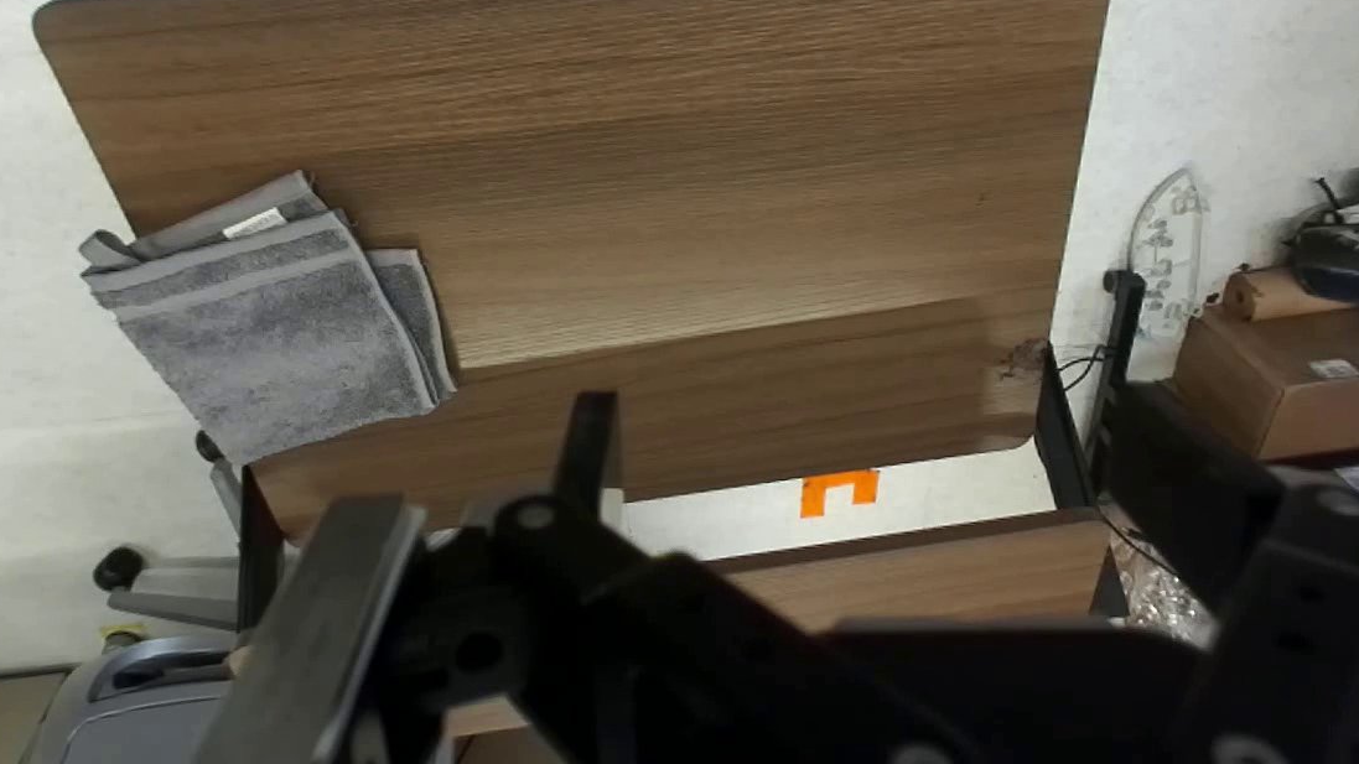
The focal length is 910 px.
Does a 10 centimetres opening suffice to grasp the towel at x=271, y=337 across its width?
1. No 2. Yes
1. No

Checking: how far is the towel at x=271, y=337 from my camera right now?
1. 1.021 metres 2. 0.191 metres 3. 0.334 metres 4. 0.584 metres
4. 0.584 metres

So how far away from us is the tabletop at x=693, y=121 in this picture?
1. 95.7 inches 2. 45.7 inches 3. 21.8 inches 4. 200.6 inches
3. 21.8 inches

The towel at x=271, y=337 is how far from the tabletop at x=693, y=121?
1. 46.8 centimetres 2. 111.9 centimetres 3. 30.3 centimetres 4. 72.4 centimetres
3. 30.3 centimetres

